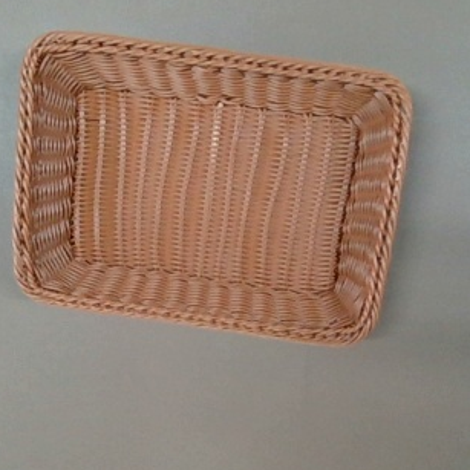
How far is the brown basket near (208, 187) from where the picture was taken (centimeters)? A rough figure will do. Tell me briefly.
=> The estimated depth of the brown basket near (208, 187) from the camera is 58 centimeters.
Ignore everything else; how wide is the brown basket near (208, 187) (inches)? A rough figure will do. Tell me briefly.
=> In reality, the brown basket near (208, 187) is 9 inches wide.
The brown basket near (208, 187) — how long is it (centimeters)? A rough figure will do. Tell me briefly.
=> Along its longest axis, the brown basket near (208, 187) measures 34 centimeters.
